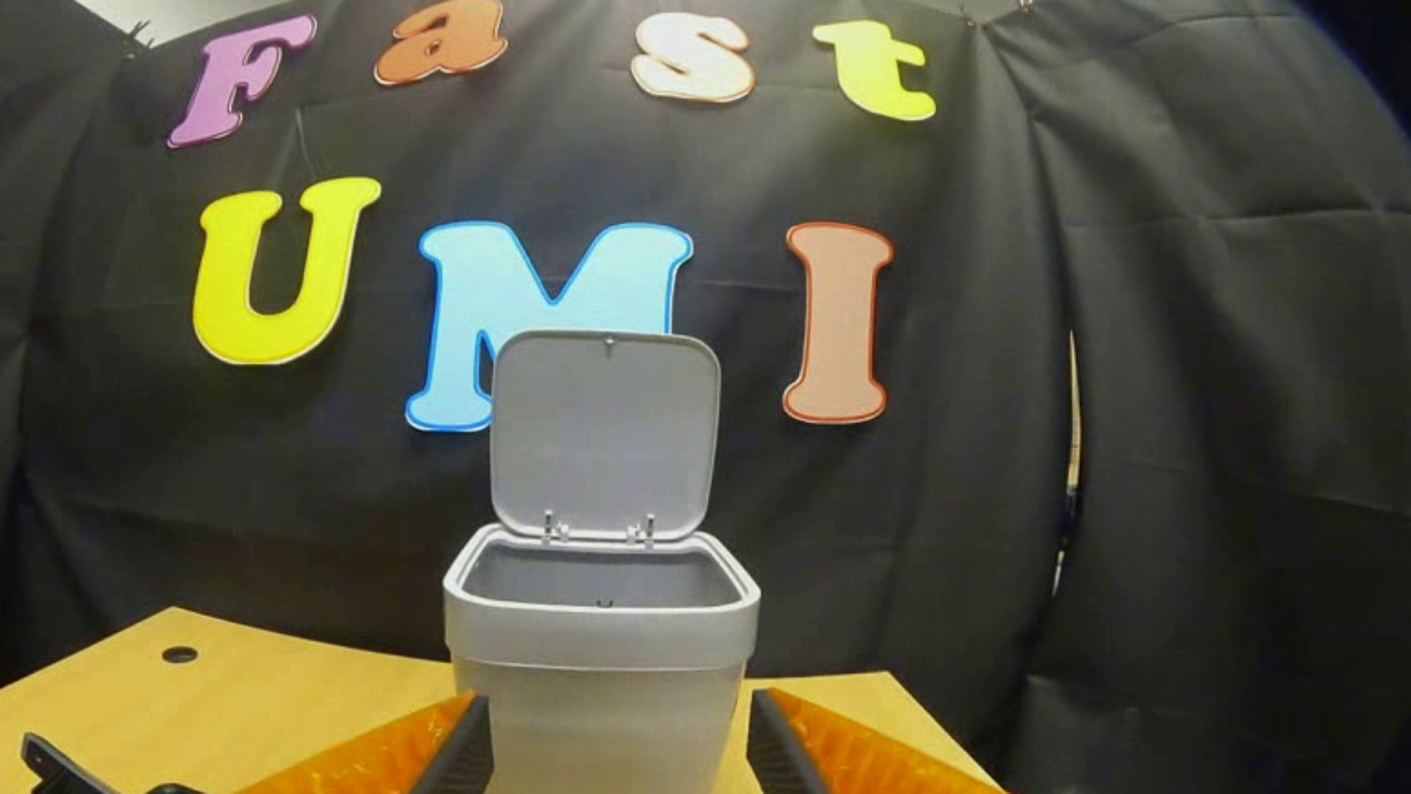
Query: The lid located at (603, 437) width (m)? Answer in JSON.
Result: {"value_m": 0.192}
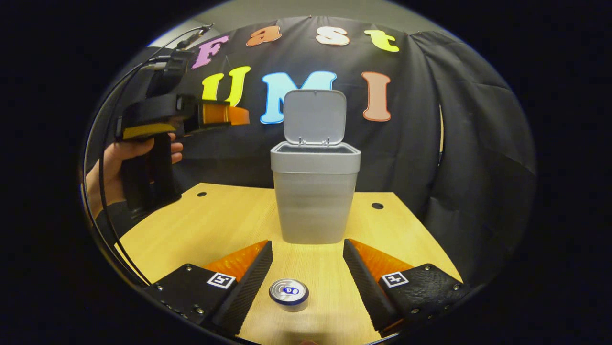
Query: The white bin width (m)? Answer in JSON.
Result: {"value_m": 0.175}
